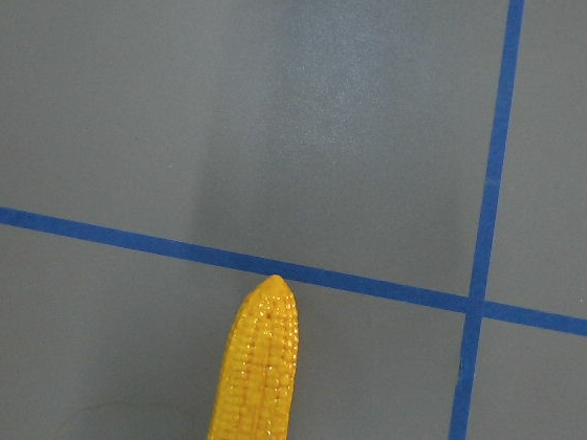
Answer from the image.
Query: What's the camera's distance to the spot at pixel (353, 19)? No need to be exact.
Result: 31 cm from the camera.
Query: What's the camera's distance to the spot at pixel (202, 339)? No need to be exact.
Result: 29 cm from the camera.
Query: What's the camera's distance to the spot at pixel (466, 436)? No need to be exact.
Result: 28 cm from the camera.
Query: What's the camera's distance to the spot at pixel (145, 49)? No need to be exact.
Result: 31 cm from the camera.
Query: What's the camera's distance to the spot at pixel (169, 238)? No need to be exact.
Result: 29 cm from the camera.
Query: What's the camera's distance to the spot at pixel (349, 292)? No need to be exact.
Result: 29 cm from the camera.
